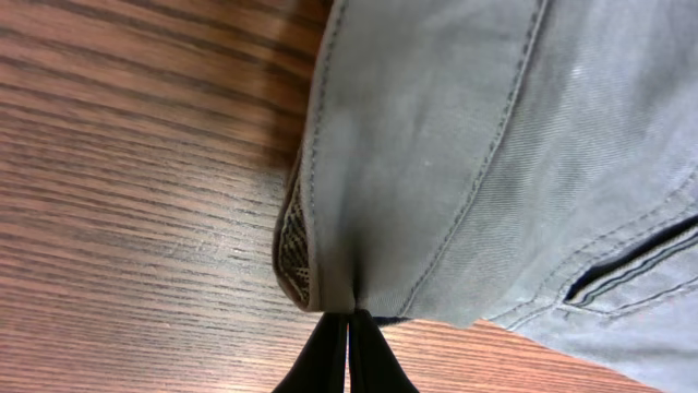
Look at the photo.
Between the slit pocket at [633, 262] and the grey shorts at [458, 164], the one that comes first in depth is the grey shorts.
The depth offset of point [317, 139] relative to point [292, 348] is -4 cm.
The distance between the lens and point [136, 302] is 12 cm.
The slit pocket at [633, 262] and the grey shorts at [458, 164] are 9 cm apart.
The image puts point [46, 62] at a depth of 8 cm.
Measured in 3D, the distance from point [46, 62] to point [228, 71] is 4 cm.
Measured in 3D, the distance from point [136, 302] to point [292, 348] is 6 cm.
